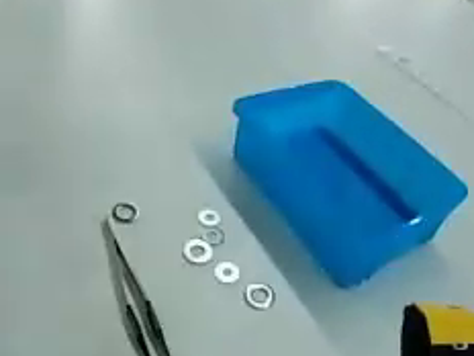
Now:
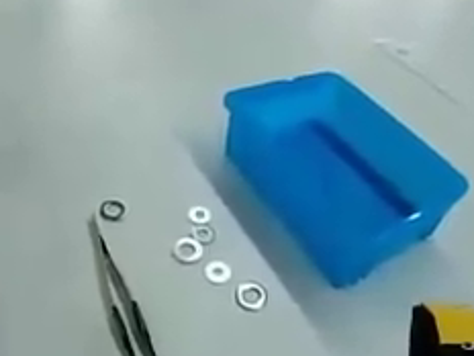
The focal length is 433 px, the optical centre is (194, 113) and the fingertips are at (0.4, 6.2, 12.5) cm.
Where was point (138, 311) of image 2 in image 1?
[151, 311]
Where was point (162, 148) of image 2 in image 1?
[171, 152]
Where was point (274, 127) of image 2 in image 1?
[281, 133]
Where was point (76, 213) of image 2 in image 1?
[89, 215]
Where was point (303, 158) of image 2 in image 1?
[309, 163]
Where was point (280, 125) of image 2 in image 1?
[287, 131]
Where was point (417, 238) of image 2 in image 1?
[418, 241]
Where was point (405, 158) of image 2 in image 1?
[407, 164]
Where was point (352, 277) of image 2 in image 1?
[356, 278]
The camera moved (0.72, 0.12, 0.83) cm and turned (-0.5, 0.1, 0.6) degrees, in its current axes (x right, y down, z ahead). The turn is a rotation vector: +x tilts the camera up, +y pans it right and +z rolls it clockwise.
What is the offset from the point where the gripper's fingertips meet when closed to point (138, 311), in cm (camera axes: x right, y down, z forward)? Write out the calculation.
Same point in image 1: (151, 311)
Lens distortion: too large to triangulate
Depth by eye ≈ 23.2 cm
Right of the camera ≈ -3.3 cm
Down from the camera ≈ 11.5 cm
Offset = (right, down, depth) − fingertips = (-3.3, 11.5, 23.2) − (0.4, 6.2, 12.5) = (-3.7, 5.3, 10.7) cm
Between the fingers? no
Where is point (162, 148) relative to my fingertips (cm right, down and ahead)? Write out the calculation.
Same point in image 1: (171, 152)
Lens distortion: small
Corrected for the turn = (171, 152) rotated by (0.5, -0.1, -0.6) degrees = (171, 148)
Shift in x = 171 − 162 = 9 px, too small to triangulate
Depth by eye ≈ 35.7 cm
Right of the camera = (x − centre x) × depth ÷ focal length = (162 − 194) × 35.7 ÷ 433 = -2.6 cm
Down from the camera = (y − centre y) × depth ÷ focal length = (148 − 113) × 35.7 ÷ 433 = 2.9 cm
Offset = (right, down, depth) − fingertips = (-2.6, 2.9, 35.7) − (0.4, 6.2, 12.5) = (-3.0, -3.3, 23.2) cm
Between the fingers? no
